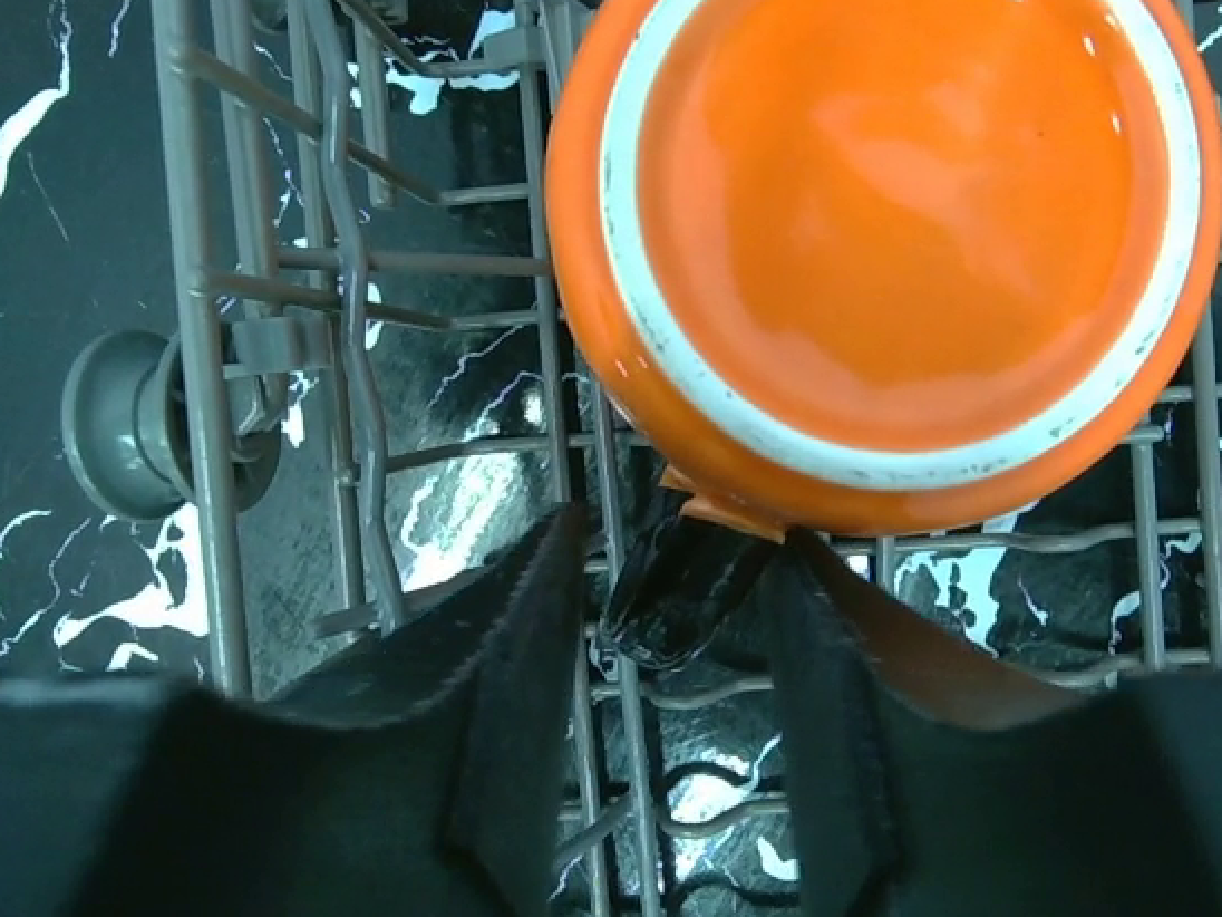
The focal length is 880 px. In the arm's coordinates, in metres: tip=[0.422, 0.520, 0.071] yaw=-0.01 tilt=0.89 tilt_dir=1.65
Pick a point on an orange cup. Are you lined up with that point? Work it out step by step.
Orange cup: pixel (886, 159)
Spot straight below the gripper: (669, 527)
Error right in the image ≈ 0.031 m
Error up in the image ≈ 0.048 m
Image right, in the arm's axes = (cos(yaw), sin(yaw)) = (cos(-0.01), sin(-0.01)) = (1.000, -0.010)
Image up, in the arm's axes = (-sin(yaw), cos(yaw)) = (0.010, 1.000)
Move = error right · image right + error up · image up = 0.031 · (1.000, -0.010) + 0.048 · (0.010, 1.000) = (0.031, 0.048) m
Goal = tip + move = (0.422, 0.520) + (0.031, 0.048) = (0.453, 0.568) m
Distance to move = √(0.031² + 0.048²) = 0.057 m
Lined up (within 0.02 m)? 0.057 ≥ 0.02, so no
